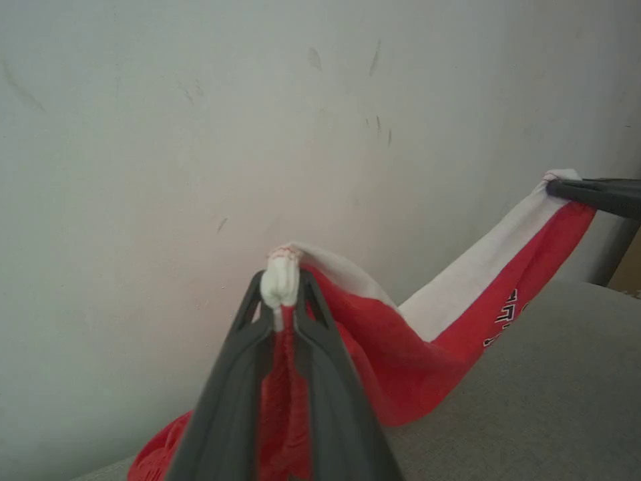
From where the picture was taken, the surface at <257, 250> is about 279 mm away.
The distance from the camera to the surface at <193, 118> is 213 mm.
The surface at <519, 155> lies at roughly 423 mm from the camera.
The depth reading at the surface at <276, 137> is 249 mm.
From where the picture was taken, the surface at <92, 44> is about 169 mm away.
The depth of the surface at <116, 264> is 223 mm.
